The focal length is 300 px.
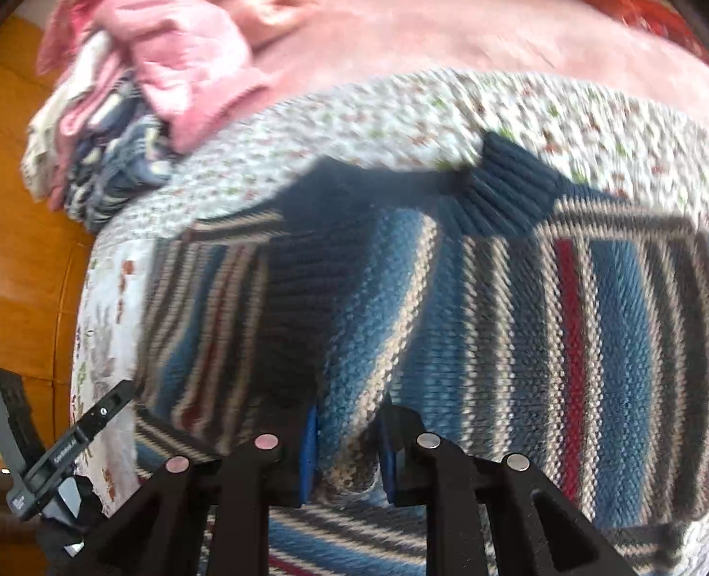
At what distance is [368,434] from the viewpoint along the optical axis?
0.095m

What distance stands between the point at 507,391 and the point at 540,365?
0.81 inches

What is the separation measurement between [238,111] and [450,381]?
0.395 metres

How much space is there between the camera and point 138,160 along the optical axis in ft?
0.972

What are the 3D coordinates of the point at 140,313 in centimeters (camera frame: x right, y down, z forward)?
(-25.8, 2.6, 28.8)

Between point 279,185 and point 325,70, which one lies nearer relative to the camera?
point 279,185

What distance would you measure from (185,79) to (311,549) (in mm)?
533

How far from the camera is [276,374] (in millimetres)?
162

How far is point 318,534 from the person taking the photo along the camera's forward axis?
13.4 cm

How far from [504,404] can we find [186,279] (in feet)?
0.842

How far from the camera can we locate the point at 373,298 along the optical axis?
0.113 metres

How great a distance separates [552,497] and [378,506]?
0.375 ft

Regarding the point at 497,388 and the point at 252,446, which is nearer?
the point at 252,446

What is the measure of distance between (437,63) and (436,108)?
0.083 m

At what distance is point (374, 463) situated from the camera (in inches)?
3.76

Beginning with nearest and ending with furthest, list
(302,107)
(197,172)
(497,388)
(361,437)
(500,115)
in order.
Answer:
(361,437) → (497,388) → (500,115) → (302,107) → (197,172)

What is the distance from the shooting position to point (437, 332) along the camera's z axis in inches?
5.52

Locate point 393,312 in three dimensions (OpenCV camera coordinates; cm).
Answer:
(1.5, 0.9, 11.2)

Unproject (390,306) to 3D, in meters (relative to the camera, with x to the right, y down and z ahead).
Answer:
(0.014, 0.007, 0.112)

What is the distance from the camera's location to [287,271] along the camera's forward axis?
0.574 ft

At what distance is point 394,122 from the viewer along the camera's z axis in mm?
208

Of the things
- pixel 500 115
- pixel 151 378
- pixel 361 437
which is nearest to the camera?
pixel 361 437
